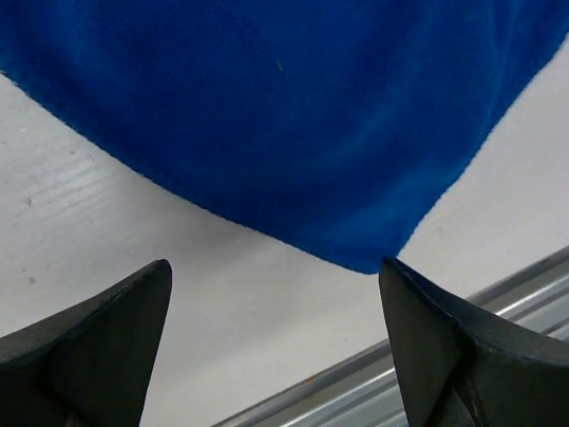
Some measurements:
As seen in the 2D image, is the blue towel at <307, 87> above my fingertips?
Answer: yes
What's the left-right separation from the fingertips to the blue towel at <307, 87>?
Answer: right: 1.2 cm
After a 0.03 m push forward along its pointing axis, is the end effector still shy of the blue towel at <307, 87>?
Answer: yes
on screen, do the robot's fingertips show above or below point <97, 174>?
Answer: below
